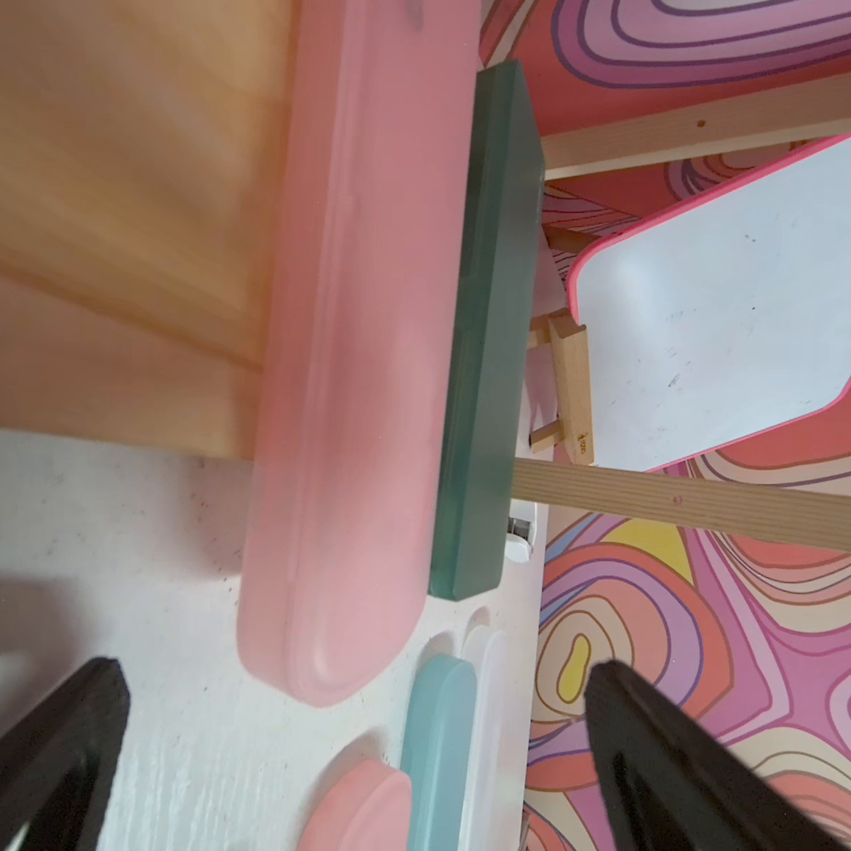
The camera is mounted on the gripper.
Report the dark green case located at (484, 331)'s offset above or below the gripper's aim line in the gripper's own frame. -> Move the gripper 3.5 cm up.
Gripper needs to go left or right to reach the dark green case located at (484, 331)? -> From what I can see, right.
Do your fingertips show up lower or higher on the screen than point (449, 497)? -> In the photo, the fingertips appear lower than point (449, 497).
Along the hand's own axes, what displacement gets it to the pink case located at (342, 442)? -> You'd move 0.5 cm left, 3.2 cm up and 3.6 cm forward.
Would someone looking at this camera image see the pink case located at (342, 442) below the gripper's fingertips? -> No.
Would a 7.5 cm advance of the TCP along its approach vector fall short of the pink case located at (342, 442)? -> No.
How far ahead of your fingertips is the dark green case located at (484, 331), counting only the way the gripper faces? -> 10.9 cm along the approach axis.
